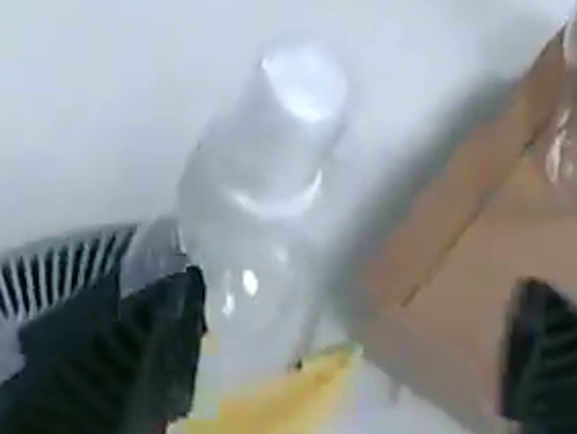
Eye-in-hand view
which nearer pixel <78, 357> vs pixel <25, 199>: pixel <78, 357>
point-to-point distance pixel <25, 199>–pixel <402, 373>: 173 millimetres
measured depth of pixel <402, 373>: 320 millimetres
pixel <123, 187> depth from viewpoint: 382 millimetres
